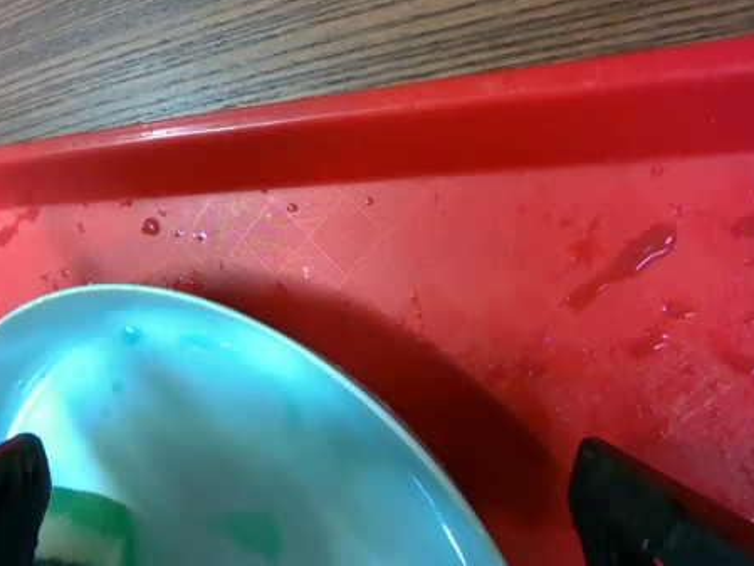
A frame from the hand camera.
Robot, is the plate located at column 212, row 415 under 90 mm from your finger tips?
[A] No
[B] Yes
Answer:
B
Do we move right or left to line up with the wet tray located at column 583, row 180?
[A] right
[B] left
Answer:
A
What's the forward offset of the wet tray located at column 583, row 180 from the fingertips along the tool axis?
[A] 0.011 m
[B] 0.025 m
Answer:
B
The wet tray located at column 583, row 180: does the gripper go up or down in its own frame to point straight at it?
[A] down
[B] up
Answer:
B
